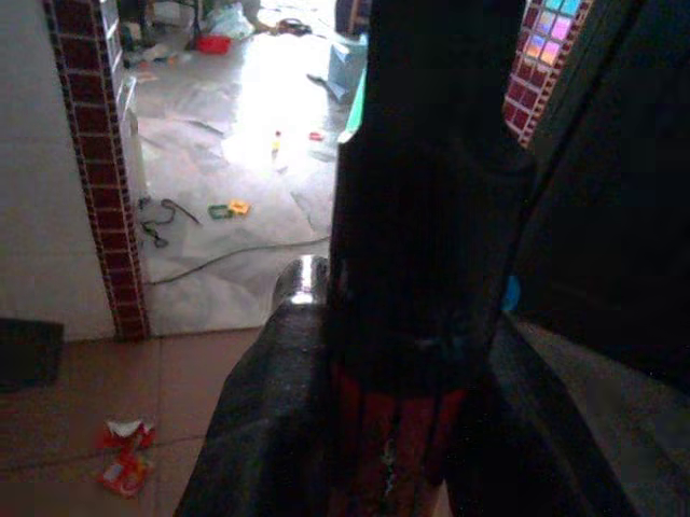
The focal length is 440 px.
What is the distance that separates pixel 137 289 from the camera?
91.1cm

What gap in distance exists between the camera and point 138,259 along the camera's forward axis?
0.872 meters

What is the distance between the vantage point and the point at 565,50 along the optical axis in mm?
897

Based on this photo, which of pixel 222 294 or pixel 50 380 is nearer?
pixel 50 380

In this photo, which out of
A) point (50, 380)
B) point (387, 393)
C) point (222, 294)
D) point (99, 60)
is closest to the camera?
point (387, 393)

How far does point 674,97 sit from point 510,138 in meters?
1.082

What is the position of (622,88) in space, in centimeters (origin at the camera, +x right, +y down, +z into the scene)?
(57.8, -35.1, 91.2)

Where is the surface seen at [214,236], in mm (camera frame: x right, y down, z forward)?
(-405, -61, 1338)

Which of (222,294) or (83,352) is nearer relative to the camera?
(83,352)

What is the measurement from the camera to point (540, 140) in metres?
0.998

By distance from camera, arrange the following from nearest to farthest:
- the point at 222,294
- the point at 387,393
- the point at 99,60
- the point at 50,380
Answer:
the point at 387,393 → the point at 99,60 → the point at 50,380 → the point at 222,294

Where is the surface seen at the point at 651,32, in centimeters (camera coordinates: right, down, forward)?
(59.4, -43.6, 85.1)

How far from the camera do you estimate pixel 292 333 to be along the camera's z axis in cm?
6.8

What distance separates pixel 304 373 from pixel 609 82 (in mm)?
1092

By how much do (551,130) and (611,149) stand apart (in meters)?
0.137

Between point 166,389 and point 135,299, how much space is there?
200mm

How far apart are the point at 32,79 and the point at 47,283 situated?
40.7 cm

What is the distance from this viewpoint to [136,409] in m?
0.869

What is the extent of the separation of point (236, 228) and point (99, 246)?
0.578 m

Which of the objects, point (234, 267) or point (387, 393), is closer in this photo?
point (387, 393)

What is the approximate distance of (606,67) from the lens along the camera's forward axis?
2.980 feet

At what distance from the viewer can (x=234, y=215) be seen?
1.436 m

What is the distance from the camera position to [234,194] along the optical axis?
1532 millimetres
